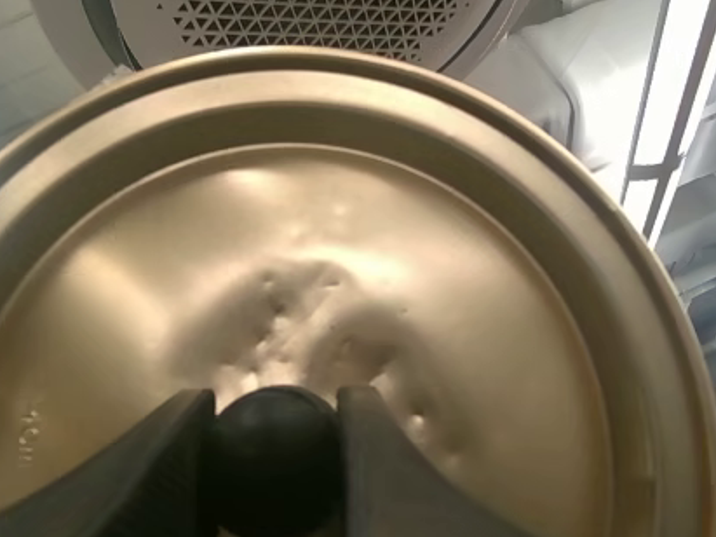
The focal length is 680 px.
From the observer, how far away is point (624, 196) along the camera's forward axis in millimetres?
2402

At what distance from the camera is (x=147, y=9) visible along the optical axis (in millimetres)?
1129

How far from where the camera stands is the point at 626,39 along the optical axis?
85.99 inches

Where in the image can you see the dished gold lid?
(305, 222)

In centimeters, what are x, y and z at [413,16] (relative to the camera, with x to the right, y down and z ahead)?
(11.2, -50.9, 135.0)

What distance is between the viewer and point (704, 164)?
2.688m

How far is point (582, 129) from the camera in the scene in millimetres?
2208

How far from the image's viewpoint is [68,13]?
111.0cm

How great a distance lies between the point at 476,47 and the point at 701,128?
134.3 cm

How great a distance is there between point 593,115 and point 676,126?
9.87 inches

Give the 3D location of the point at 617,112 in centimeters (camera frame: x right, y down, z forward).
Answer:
(84.3, -50.9, 218.8)

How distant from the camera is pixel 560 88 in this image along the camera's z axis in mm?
2133

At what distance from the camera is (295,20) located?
49.06 inches
